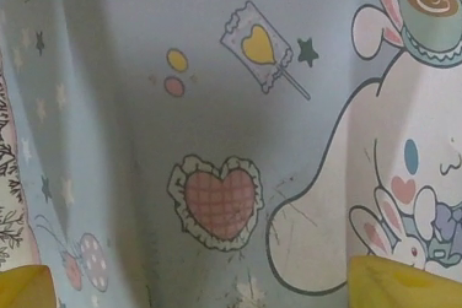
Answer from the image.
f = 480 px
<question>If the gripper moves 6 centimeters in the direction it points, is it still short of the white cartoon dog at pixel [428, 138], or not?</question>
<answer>No</answer>
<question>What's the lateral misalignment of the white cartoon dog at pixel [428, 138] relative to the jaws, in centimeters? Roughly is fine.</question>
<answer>Close to 5 centimeters to the right.</answer>
